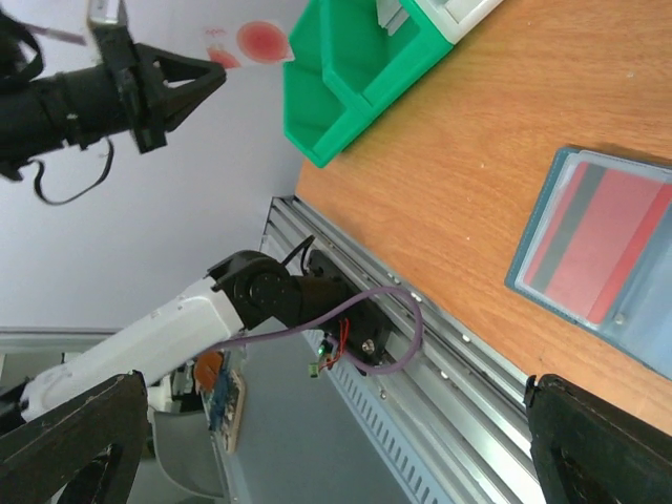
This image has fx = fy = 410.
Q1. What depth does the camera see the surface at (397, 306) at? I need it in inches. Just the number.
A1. 16.5

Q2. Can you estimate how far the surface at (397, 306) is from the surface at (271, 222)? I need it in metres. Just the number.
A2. 0.396

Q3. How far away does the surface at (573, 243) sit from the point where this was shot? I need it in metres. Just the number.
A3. 0.251

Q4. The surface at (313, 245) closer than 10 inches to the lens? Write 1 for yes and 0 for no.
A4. 0

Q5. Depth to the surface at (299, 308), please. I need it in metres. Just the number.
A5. 0.437

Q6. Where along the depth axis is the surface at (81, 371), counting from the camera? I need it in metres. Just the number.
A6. 0.373

